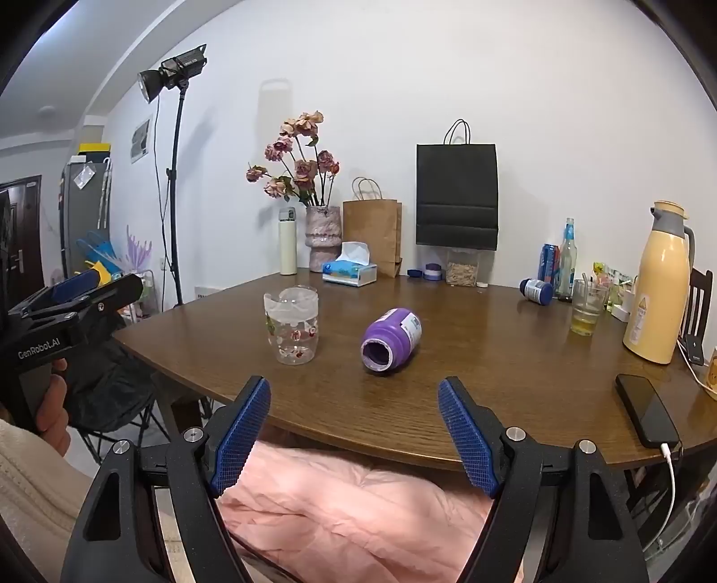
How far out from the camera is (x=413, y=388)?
11.94 inches

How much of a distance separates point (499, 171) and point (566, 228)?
29.6cm

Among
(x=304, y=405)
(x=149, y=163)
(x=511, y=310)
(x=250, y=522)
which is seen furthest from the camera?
(x=149, y=163)

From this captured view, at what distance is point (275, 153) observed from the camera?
825mm

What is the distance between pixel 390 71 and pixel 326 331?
3.223 ft

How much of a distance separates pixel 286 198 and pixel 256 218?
0.325m

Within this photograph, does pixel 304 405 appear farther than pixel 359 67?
No

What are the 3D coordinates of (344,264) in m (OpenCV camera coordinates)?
(-0.027, -0.113, 0.789)

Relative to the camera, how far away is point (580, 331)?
0.430 m

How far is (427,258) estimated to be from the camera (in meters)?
0.927

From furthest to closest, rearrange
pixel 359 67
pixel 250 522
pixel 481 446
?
pixel 359 67
pixel 250 522
pixel 481 446

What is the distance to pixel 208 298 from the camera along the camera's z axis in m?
0.655

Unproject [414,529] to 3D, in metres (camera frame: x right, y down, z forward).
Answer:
(0.048, 0.176, 0.158)

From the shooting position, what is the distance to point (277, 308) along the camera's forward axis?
0.326 m

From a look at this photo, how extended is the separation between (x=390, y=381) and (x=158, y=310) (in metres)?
1.981

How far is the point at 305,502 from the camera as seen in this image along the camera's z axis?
182 millimetres

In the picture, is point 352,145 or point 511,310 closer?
point 511,310

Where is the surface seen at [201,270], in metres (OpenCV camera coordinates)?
(-0.849, -0.186, 1.369)

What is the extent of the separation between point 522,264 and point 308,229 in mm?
758

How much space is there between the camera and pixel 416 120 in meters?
0.793

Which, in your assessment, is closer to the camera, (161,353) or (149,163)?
(161,353)

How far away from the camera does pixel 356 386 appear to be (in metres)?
0.309

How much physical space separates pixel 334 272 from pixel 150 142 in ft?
6.057
